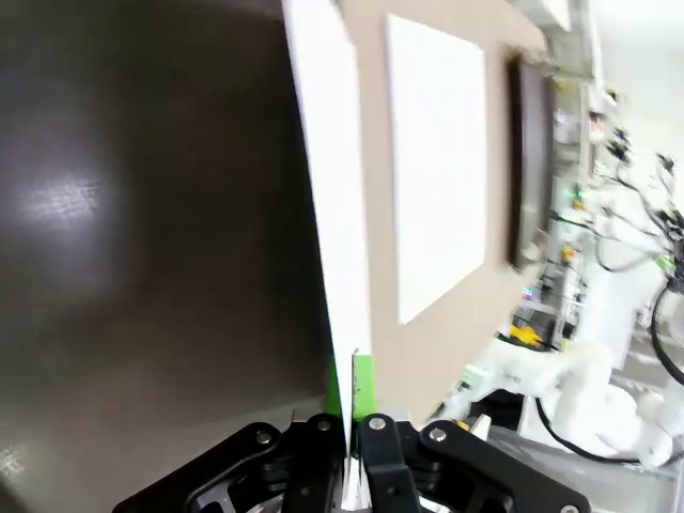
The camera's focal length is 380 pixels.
At what distance from the camera does the surface at (628, 63) appear? Tell me briefly. Estimated at 327.4 cm.
For the log: distance between the surface at (510, 81) and the surface at (609, 15)? Tell me briefly. About 455.0 cm, straight-line.
Tell me the depth offset from the surface at (510, 81) to the surface at (609, 15). Tell me briefly. Around 242.9 cm deeper.
Camera distance of the surface at (417, 449)? Tell me briefly. 9.9 cm from the camera.
